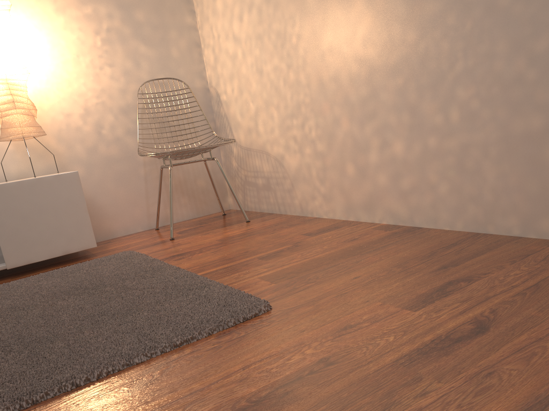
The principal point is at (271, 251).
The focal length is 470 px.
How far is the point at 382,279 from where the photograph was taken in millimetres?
1429

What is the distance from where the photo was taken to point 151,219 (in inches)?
119

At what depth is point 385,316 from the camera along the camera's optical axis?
3.82 ft

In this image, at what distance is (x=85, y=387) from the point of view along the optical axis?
105 centimetres

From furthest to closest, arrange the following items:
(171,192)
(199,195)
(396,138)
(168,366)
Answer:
(199,195) → (171,192) → (396,138) → (168,366)

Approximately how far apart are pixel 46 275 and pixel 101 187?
2.92ft

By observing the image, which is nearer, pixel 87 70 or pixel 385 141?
pixel 385 141

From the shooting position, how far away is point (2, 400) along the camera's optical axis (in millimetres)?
1001

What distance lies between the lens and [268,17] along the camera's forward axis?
2.44 metres

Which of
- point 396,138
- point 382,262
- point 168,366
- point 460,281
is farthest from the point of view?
point 396,138

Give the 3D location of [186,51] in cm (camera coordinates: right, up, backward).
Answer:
(-54, 128, -303)

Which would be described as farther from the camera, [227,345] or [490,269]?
[490,269]

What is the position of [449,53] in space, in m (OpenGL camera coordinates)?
(0.63, 0.70, -1.67)

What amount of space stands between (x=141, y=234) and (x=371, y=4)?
180 cm

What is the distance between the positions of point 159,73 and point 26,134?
95 cm

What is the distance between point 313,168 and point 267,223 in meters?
0.39

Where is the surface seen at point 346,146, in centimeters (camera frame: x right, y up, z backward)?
(35, 49, -222)

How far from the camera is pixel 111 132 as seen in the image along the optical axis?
2832 millimetres

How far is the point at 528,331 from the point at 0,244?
85.1 inches

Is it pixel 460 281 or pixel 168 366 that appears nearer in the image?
pixel 168 366

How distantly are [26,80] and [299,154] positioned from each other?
1.42m

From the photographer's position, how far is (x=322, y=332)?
1.13 m

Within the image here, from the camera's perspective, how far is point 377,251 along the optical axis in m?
1.73
